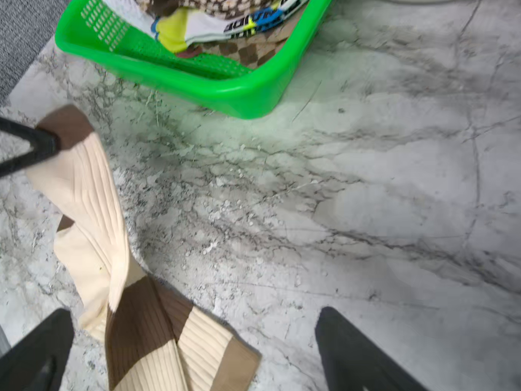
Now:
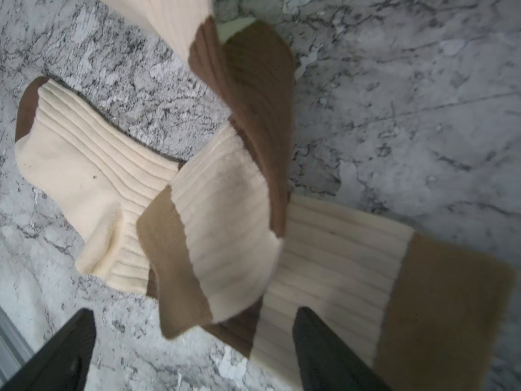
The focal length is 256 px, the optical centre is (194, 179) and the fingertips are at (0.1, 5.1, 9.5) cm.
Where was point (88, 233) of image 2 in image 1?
[87, 301]
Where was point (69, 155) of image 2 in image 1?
[89, 250]
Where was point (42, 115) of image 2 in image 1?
[79, 222]
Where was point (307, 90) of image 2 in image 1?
[210, 258]
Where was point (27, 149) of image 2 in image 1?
[63, 239]
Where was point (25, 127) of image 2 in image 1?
[66, 225]
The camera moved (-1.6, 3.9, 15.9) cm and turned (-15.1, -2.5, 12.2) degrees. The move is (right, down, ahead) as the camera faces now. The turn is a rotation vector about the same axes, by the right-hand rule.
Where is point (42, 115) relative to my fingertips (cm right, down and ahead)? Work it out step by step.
Match in image 1: (79, 222)
Lens distortion: small, but non-square pixels can throw off triangulation
Depth by eye ≈ 20.4 cm
Right of the camera ≈ -12.1 cm
Down from the camera ≈ -4.8 cm
From the fingertips = (right, down, depth) - fingertips = (-12.1, -4.8, 20.4) - (0.1, 5.1, 9.5) = (-12.2, -9.9, 10.9) cm
Between the fingers? no
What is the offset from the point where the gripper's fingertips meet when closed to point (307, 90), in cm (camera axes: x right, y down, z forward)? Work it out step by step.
Match in image 1: (210, 258)
Lens distortion: small, but non-square pixels can throw off triangulation
Depth by eye ≈ 12.2 cm
Right of the camera ≈ 5.4 cm
Down from the camera ≈ -4.0 cm
From the fingertips = (right, down, depth) - fingertips = (5.4, -4.0, 12.2) - (0.1, 5.1, 9.5) = (5.3, -9.1, 2.7) cm
Between the fingers? no
